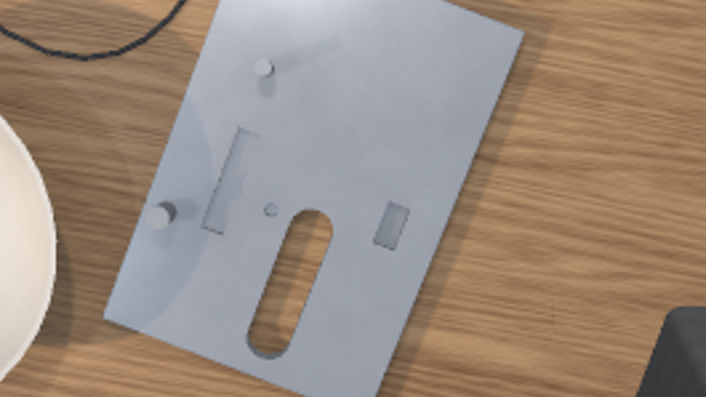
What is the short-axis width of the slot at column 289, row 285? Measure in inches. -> about 1 inch
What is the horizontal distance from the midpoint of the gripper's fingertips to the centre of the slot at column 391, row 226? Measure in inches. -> about 2 inches
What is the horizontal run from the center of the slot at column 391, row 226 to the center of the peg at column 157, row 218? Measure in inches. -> about 5 inches
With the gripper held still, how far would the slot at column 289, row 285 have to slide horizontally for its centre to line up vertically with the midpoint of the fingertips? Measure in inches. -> about 3 inches
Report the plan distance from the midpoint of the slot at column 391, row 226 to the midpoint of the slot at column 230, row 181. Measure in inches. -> about 3 inches
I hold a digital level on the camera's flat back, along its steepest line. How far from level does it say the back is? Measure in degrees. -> about 7 deg
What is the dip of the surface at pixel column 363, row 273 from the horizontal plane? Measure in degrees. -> about 0 deg
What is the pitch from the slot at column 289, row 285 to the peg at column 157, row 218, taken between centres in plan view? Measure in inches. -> about 3 inches
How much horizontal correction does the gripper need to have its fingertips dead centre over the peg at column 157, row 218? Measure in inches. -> about 3 inches
